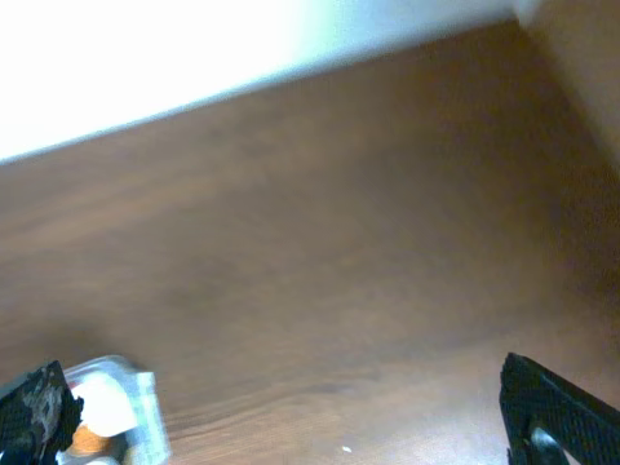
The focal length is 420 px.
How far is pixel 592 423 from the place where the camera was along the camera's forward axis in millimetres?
71

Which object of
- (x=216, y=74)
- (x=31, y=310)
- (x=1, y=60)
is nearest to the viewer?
(x=1, y=60)

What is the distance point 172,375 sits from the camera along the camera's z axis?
468mm

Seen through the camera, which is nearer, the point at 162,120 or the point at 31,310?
the point at 31,310

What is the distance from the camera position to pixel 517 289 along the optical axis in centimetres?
51.7

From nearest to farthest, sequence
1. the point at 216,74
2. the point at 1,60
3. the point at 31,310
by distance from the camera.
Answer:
1. the point at 1,60
2. the point at 31,310
3. the point at 216,74

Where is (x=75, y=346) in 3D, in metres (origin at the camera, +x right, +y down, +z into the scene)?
(-0.278, 0.136, 0.470)

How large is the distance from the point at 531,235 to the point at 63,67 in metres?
0.59

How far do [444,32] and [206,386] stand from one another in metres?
0.58

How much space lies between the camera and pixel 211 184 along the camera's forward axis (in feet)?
1.77

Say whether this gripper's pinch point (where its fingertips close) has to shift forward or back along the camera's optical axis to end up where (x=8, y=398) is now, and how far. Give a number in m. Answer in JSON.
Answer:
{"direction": "back", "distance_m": 0.026}

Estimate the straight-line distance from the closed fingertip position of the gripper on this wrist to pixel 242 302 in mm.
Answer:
411

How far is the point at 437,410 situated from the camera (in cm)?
47.4

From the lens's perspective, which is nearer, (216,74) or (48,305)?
(48,305)

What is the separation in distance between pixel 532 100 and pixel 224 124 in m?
0.42

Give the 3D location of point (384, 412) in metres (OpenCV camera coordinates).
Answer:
(0.080, 0.198, 0.470)

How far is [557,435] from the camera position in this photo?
3.03 inches

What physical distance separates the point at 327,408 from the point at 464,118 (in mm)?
412

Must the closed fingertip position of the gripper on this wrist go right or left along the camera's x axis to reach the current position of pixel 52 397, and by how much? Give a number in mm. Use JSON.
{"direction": "left", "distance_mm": 41}

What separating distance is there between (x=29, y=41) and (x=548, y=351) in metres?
0.66

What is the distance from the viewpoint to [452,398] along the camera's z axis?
478 mm

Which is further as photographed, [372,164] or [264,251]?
[372,164]

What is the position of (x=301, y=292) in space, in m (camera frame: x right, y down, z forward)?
(-0.011, 0.072, 0.503)

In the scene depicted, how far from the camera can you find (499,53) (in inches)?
24.30

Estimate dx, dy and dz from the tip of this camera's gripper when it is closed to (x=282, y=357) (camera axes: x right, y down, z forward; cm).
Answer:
(-2.3, 10.8, 38.6)

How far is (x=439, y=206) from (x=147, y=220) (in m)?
0.37

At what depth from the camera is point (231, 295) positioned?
49.8cm
